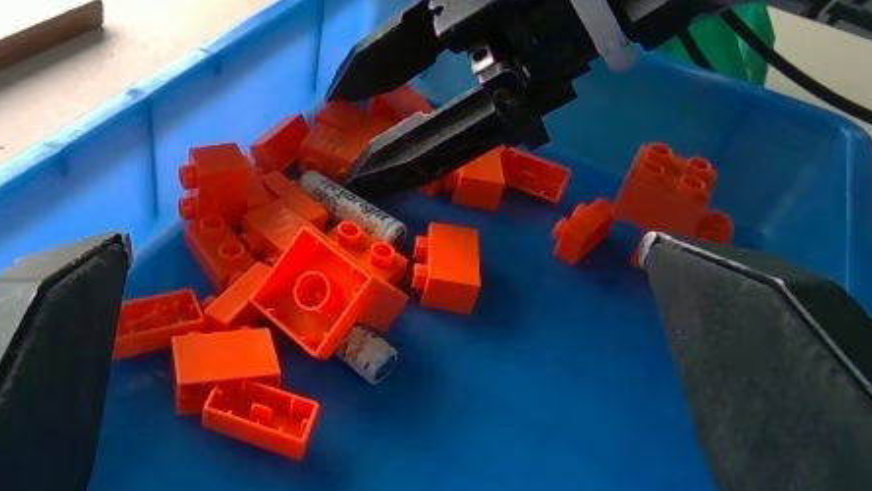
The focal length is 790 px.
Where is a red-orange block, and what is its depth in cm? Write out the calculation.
Position in the image: (150, 323)
Opposite edges: (149, 297), (162, 348)
Size in the image = sqrt((162 - 149)^2 + (348 - 297)^2) = 53 px
Actual size ≈ 1.6 cm
Distance from the camera = focal length * actual size / size in the image = 790 * 1.6 / 53 = 23.8 cm
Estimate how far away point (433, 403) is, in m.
0.24
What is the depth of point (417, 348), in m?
0.26
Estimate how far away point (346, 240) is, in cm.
27.2
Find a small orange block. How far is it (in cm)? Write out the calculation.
Position in the image: (446, 254)
Opposite edges: (444, 310), (450, 225)
Size in the image = sqrt((450 - 444)^2 + (310 - 225)^2) = 85 px
Actual size ≈ 3.1 cm
Distance from the camera = focal length * actual size / size in the image = 790 * 3.1 / 85 = 28.8 cm
